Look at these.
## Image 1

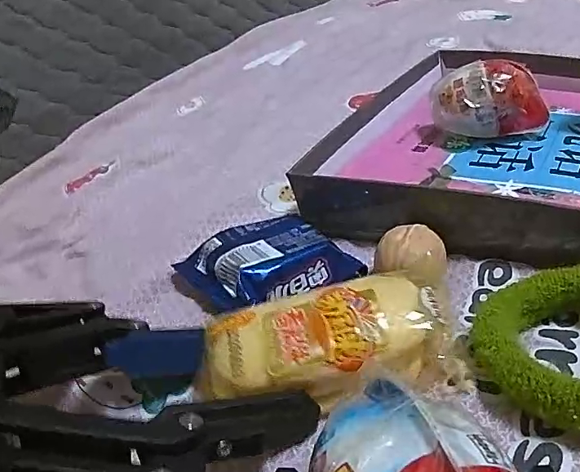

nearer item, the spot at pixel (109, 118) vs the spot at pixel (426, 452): spot at pixel (426, 452)
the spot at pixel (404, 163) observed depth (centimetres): 31.3
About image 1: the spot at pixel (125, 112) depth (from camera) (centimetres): 58.9
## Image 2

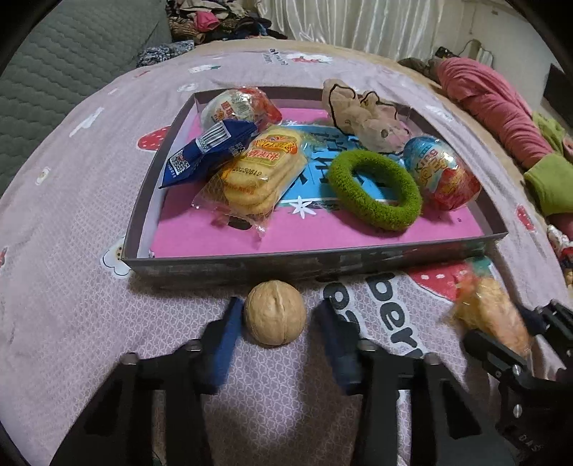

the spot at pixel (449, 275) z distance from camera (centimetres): 13.5
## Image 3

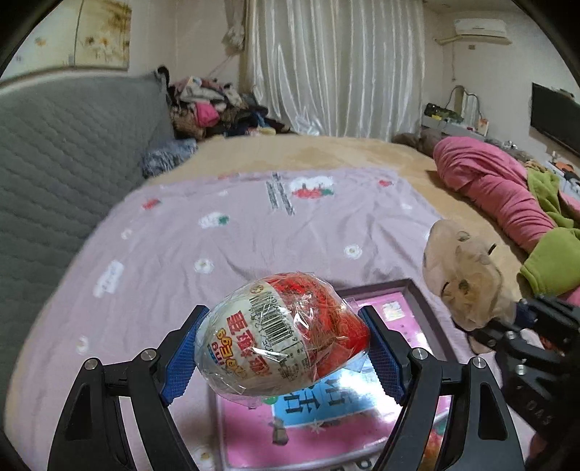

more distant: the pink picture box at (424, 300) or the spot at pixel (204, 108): spot at pixel (204, 108)
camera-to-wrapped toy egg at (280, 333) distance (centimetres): 7.4
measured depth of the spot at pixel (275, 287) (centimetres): 8.7
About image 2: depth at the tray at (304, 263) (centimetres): 11.3
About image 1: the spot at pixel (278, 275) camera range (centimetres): 22.2
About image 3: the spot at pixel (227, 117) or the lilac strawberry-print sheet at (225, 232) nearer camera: lilac strawberry-print sheet at (225, 232)
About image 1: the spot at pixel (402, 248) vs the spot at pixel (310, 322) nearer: spot at pixel (310, 322)
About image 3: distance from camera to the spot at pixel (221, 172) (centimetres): 78.9
